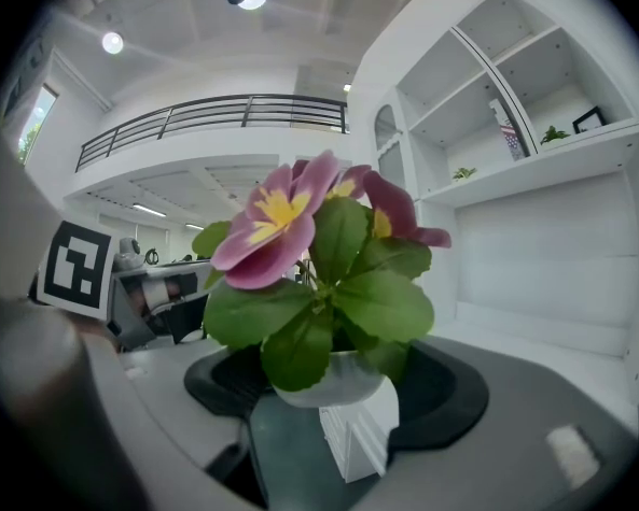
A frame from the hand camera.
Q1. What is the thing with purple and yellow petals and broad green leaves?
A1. It is a potted flowering plant, possibly artificial.

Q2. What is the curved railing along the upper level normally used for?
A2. Stopping people from falling

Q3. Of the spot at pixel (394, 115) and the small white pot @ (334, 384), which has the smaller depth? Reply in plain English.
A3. For the spot at pixel (394, 115) versus the small white pot @ (334, 384), closer to the camera is the small white pot @ (334, 384).

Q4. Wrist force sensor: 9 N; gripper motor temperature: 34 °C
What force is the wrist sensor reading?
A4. 9 N

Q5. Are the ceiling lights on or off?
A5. On

